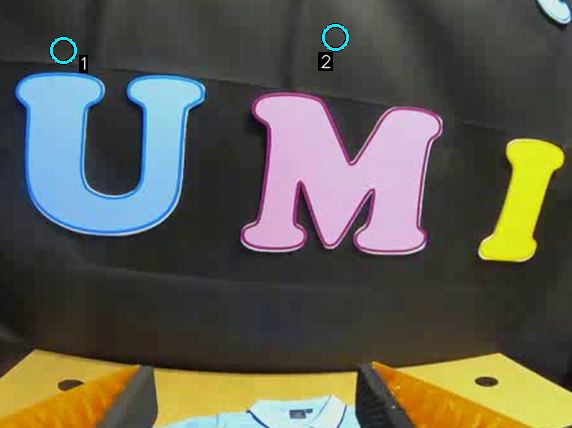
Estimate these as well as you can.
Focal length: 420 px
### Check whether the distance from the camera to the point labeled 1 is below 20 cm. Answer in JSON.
{"value": false}

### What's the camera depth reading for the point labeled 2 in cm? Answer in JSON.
{"value_cm": 66.0}

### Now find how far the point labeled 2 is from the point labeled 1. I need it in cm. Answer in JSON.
{"value_cm": 47.8}

